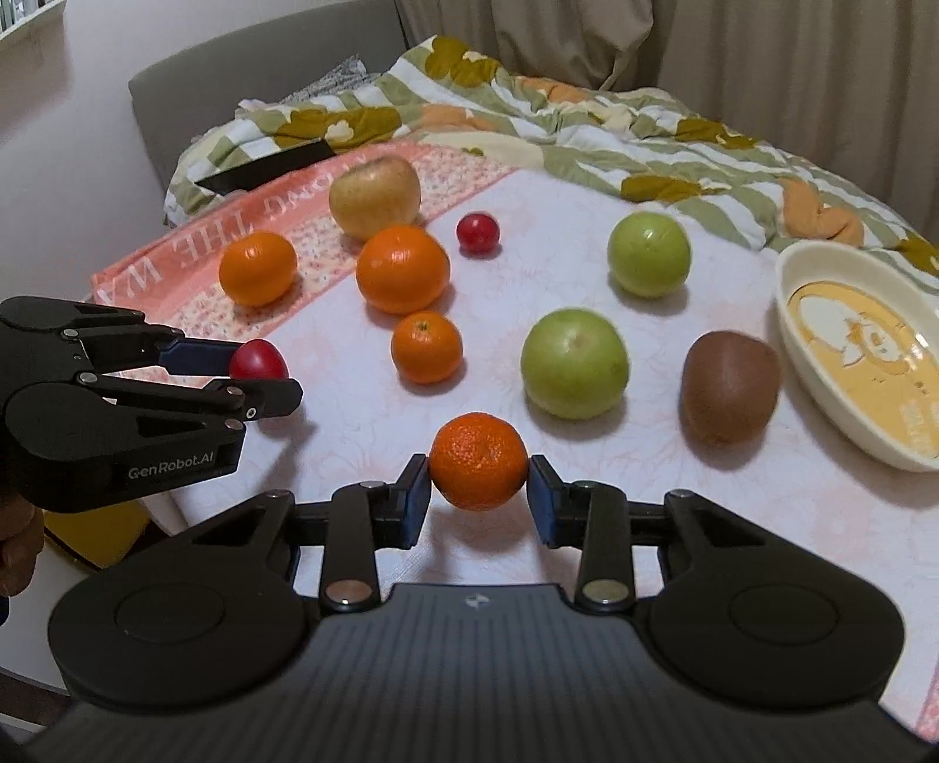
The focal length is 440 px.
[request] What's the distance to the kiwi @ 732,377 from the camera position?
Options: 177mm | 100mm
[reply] 177mm
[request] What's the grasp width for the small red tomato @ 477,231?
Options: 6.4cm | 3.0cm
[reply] 3.0cm
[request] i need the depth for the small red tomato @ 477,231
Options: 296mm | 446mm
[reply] 296mm
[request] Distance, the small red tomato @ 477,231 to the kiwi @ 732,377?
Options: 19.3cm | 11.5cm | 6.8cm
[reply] 19.3cm
